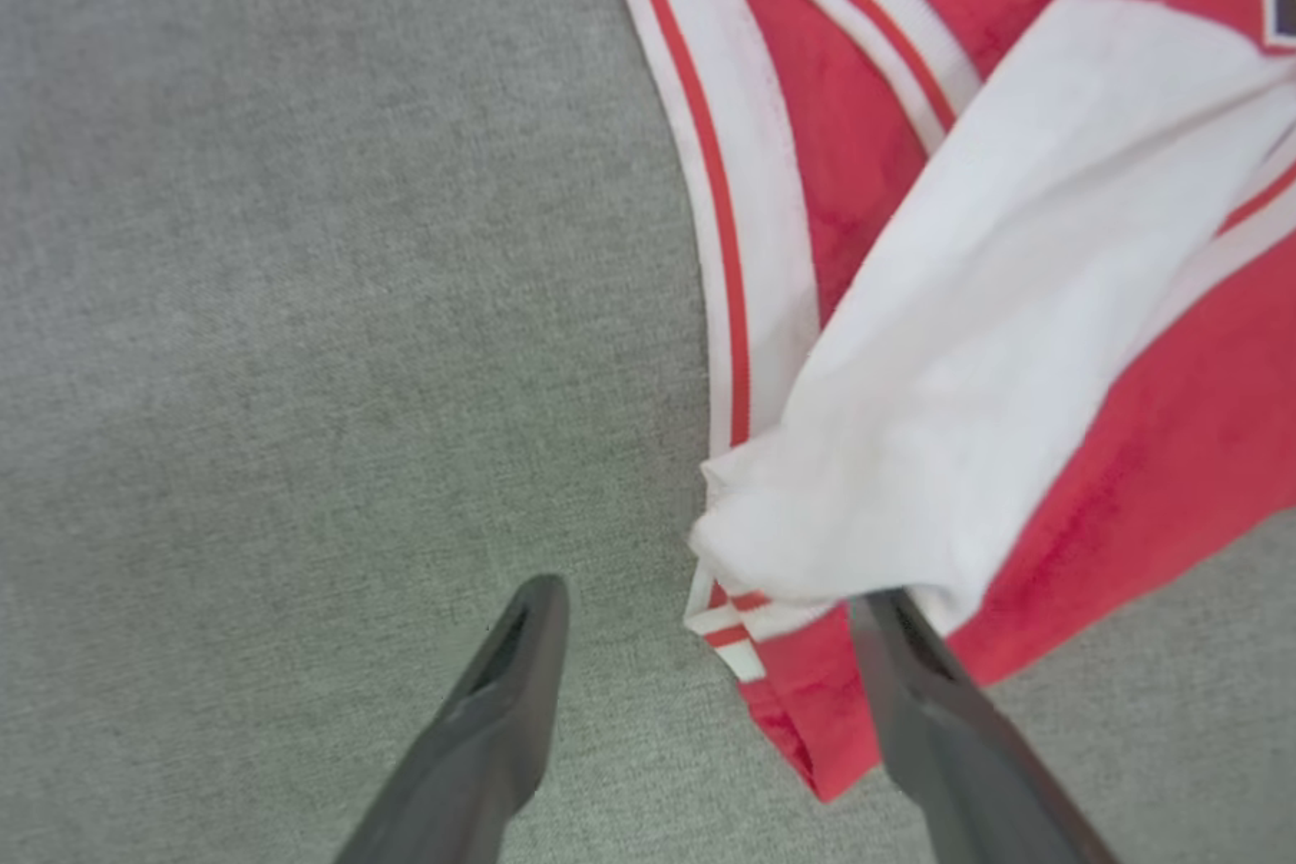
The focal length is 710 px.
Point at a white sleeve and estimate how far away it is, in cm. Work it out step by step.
Location: (1128, 115)
Endpoints: (876, 243), (1104, 391)
Span in pixels = sqrt((1104 - 876)**2 + (391 - 243)**2) = 272 px
Real span ~ 4.8 cm
Distance = focal length * real span / span in pixels = 710 * 4.8 / 272 = 12.5 cm
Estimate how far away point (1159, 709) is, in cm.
14.6
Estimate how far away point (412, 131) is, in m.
0.144
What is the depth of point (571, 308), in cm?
14.3
